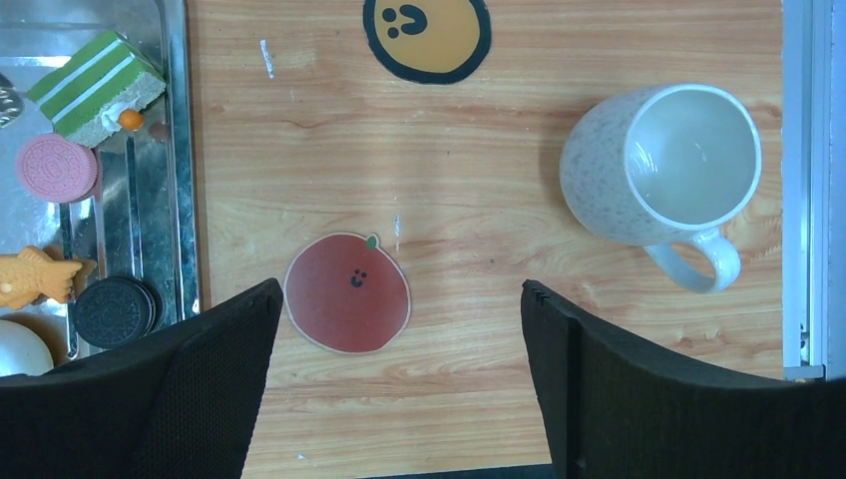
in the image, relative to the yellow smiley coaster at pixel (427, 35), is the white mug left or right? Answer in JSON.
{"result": "right"}

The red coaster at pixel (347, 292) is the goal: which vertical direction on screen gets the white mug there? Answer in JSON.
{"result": "down"}

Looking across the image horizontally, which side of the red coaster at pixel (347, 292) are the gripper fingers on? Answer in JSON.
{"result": "right"}

